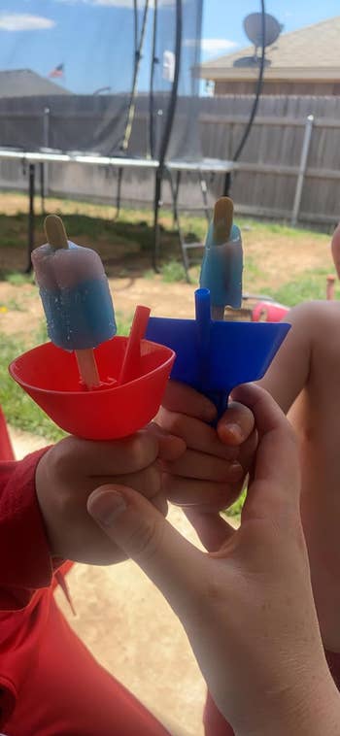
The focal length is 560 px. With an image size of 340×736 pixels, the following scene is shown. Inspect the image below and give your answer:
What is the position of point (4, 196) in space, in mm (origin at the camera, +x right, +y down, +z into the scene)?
(-2015, -2086, 6797)

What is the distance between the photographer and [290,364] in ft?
2.72

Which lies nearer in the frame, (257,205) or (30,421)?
(30,421)

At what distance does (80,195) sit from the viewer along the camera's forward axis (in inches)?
254

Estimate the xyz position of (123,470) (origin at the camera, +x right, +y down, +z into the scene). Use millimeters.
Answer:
(-37, 82, 447)

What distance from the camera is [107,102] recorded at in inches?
164

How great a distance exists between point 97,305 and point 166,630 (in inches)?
38.1

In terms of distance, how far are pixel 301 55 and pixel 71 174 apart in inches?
132

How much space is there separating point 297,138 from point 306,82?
134 centimetres

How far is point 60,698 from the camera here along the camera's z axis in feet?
2.41

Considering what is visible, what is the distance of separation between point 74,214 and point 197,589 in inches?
236

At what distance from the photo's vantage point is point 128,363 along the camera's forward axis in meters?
0.41

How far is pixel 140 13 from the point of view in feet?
14.8

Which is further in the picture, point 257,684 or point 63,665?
point 63,665

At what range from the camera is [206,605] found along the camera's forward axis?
1.32 ft

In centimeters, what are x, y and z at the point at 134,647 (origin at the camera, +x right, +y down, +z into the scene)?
(-7, 56, 111)

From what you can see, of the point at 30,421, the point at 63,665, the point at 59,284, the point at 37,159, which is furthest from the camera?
the point at 37,159

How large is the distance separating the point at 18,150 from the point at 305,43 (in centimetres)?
203

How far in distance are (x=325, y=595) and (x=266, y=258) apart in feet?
12.9

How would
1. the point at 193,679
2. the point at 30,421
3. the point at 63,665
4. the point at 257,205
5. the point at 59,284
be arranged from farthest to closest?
the point at 257,205
the point at 30,421
the point at 193,679
the point at 63,665
the point at 59,284

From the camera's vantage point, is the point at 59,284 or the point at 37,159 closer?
the point at 59,284

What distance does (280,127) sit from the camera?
6.05 meters

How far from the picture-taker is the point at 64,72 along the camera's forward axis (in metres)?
3.85
